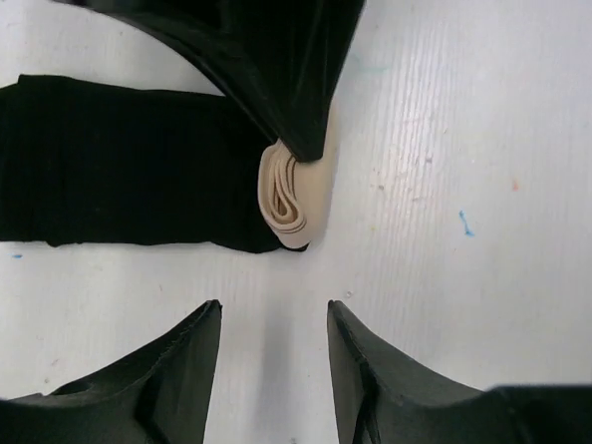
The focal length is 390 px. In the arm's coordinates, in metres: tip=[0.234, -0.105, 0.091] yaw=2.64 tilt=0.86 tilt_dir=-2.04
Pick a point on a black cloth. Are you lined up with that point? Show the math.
Black cloth: pixel (90, 162)
Going straight down, the gripper lands at: (286, 287)
Error right in the picture ≈ -0.115 m
Error up in the picture ≈ 0.072 m
Picture right, in the arm's axes = (cos(yaw), sin(yaw)) = (cos(2.64), sin(2.64)) = (-0.877, 0.481)
Picture up, in the arm's axes = (-sin(yaw), cos(yaw)) = (-0.481, -0.877)
Move = error right · picture right + error up · picture up = -0.115 · (-0.877, 0.481) + 0.072 · (-0.481, -0.877) = (0.066, -0.118) m
Goal = tip + move = (0.234, -0.105) + (0.066, -0.118) = (0.300, -0.223) m
Length of the move = √(0.066² + (-0.118)²) = 0.135 m
Lined up (within 0.02 m)? 0.135 ≥ 0.02, so no
